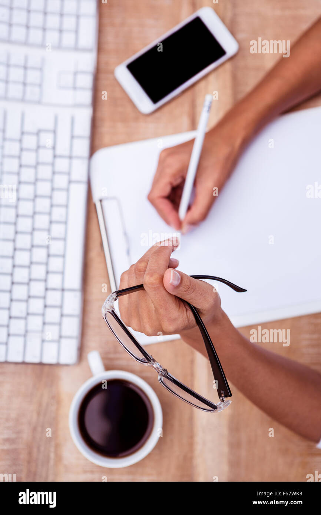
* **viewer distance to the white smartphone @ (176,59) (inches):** 24
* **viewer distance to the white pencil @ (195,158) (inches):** 22
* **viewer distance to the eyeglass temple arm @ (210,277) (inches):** 18
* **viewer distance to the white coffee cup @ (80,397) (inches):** 21
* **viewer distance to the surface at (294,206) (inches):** 24
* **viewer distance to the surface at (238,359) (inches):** 21
